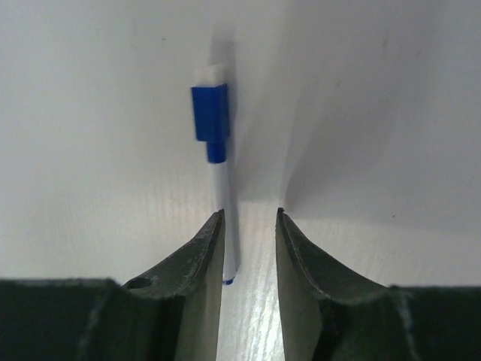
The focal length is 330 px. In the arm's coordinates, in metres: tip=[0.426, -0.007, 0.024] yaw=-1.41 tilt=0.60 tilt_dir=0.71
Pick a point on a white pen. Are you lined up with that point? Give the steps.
White pen: at (210, 105)
Going straight down, the gripper lands at: (258, 207)
Offset right in the picture ≈ -0.017 m
Offset up in the picture ≈ 0.050 m
Picture right, in the arm's axes = (cos(yaw), sin(yaw)) = (cos(-1.41), sin(-1.41)) = (0.160, -0.987)
Picture up, in the arm's axes = (-sin(yaw), cos(yaw)) = (0.987, 0.160)
Move = offset right × picture right + offset up × picture up = -0.017 × (0.160, -0.987) + 0.050 × (0.987, 0.160) = (0.047, 0.025) m
Target = tip + move = (0.426, -0.007) + (0.047, 0.025) = (0.473, 0.018) m
Distance to move = √(0.047² + 0.025²) = 0.053 m
Lined up (within 0.02 m)? 0.053 ≥ 0.02, so no
